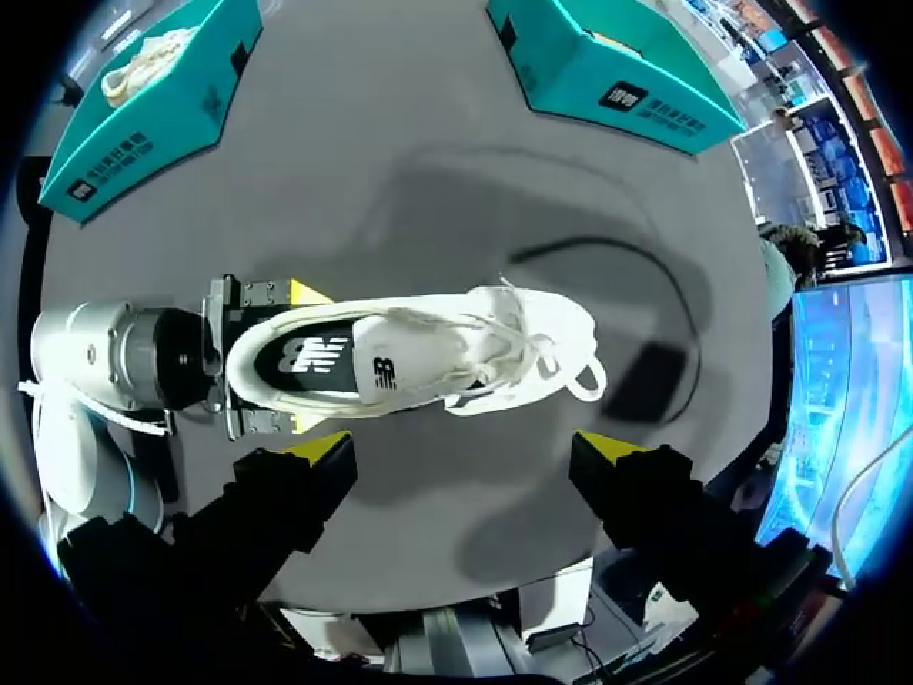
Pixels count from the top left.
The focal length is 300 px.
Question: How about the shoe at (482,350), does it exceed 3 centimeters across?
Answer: yes

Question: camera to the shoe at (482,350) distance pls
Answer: 21 centimeters

